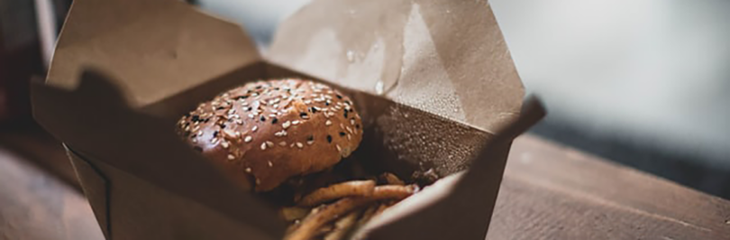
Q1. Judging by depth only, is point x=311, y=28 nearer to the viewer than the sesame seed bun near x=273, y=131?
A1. no

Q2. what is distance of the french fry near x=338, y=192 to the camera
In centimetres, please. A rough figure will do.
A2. 50 centimetres

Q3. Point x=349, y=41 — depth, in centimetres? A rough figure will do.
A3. 59 centimetres

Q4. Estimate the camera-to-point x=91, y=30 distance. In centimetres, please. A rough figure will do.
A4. 54 centimetres

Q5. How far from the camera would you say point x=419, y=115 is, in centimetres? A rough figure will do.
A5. 55 centimetres

